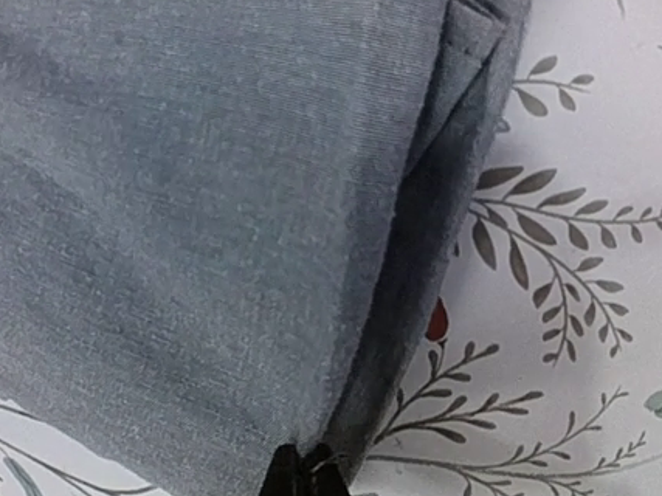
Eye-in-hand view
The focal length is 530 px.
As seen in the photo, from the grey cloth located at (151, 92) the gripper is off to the right.
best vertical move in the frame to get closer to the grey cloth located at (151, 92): up
